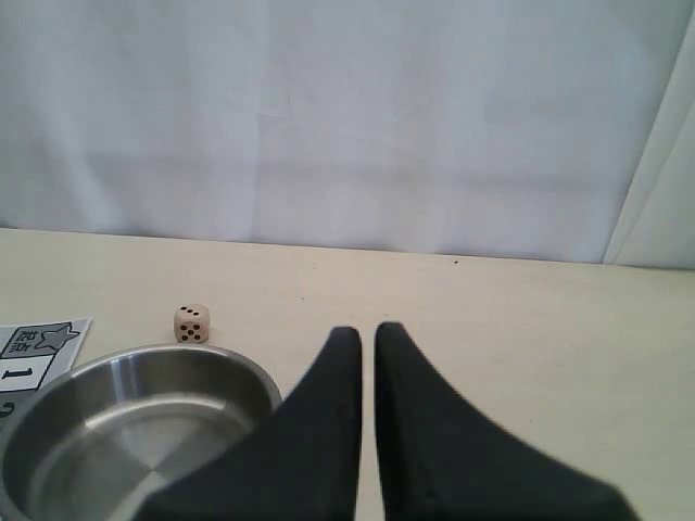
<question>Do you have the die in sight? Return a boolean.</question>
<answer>True</answer>
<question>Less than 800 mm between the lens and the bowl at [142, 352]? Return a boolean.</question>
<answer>True</answer>
